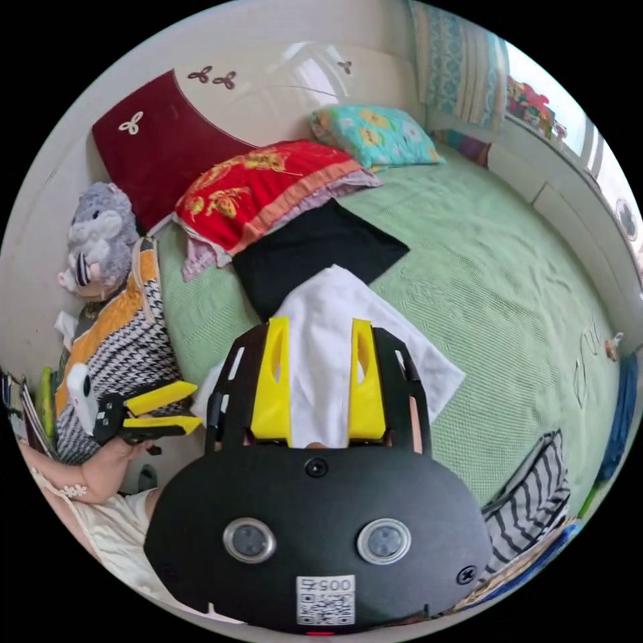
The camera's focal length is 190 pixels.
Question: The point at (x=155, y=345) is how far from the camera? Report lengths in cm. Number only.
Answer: 36.1

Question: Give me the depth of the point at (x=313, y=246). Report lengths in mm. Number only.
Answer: 327

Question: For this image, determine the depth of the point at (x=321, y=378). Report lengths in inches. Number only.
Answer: 9.2

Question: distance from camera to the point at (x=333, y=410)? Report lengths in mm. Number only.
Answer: 224

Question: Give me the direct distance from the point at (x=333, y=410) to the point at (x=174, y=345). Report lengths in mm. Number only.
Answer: 330

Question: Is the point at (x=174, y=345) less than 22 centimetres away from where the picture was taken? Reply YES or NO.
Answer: NO

